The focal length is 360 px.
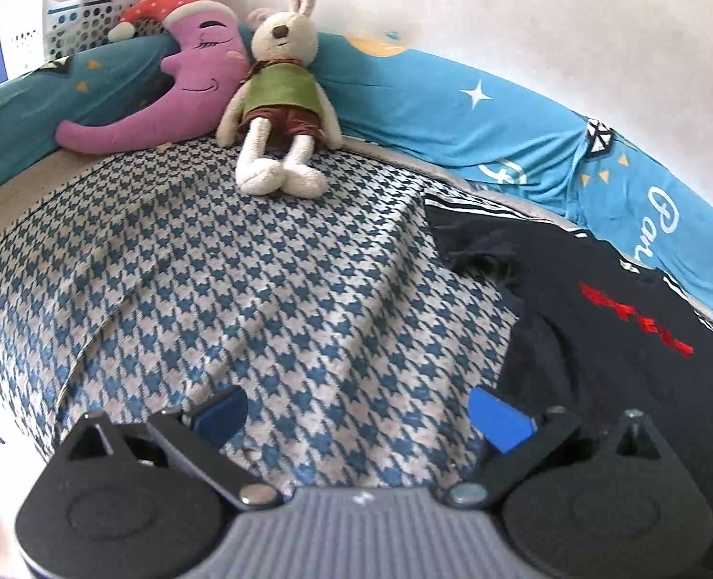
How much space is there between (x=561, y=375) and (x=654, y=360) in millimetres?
172

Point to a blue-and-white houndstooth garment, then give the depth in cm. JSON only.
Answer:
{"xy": [239, 283], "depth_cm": 29.0}

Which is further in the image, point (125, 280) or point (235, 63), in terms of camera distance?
point (235, 63)

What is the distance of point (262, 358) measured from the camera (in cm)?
24.1

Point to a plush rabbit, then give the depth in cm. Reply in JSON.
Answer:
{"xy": [279, 95], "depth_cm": 41.6}

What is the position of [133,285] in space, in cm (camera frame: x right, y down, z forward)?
(-18.4, -0.5, 25.4)

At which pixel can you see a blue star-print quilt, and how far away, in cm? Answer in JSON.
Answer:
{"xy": [475, 120], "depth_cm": 46.8}

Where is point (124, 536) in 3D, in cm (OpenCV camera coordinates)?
(-3.9, 4.0, 3.9)

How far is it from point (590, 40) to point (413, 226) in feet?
1.617

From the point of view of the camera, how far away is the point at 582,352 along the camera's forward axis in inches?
11.44

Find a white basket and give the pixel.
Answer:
(69,20)

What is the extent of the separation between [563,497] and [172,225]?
0.369 m

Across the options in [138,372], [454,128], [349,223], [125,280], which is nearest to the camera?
[138,372]

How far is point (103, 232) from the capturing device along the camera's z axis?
0.277 meters

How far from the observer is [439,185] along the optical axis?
47.7 centimetres

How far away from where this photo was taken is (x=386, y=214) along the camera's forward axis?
388 millimetres

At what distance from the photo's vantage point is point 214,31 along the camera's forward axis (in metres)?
0.421

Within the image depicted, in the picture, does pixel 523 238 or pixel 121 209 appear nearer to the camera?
pixel 121 209

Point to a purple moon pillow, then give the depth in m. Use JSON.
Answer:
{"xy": [174, 90], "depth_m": 0.408}

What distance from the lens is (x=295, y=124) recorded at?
420mm

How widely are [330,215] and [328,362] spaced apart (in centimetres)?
19.3

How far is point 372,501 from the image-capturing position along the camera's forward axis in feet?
0.185
